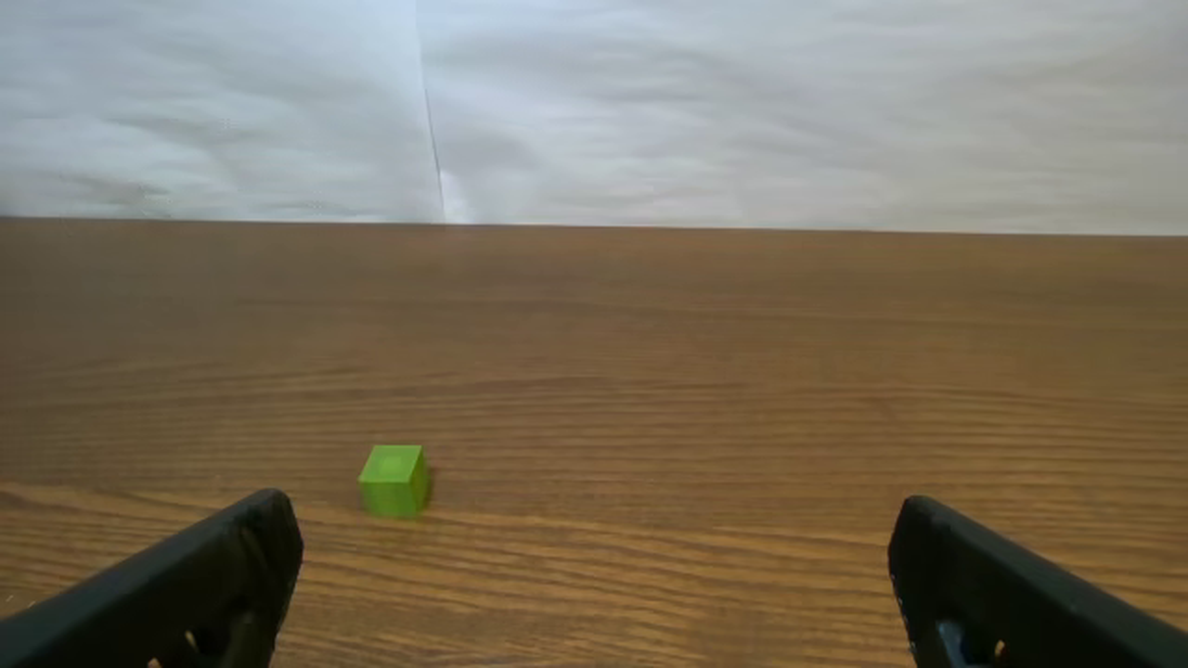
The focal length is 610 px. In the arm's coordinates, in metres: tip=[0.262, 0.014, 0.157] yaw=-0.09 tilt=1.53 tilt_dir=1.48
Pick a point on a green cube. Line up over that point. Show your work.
Green cube: at (394, 479)
Where the gripper would land: below the picture
Gap right in the picture ≈ -0.105 m
Gap up in the picture ≈ 0.154 m
Picture right, in the arm's axes = (cos(yaw), sin(yaw)) = (cos(-0.09), sin(-0.09)) = (0.996, -0.090)
Picture up, in the arm's axes = (-sin(yaw), cos(yaw)) = (0.090, 0.996)
Move = gap right × picture right + gap up × picture up = -0.105 × (0.996, -0.090) + 0.154 × (0.090, 0.996) = (-0.091, 0.163) m
Goal = tip + move = (0.262, 0.014) + (-0.091, 0.163) = (0.171, 0.177) m
Length of the move = √((-0.091)² + 0.163²) = 0.187 m
Lined up already (within 0.02 m)? 0.187 ≥ 0.02, so no
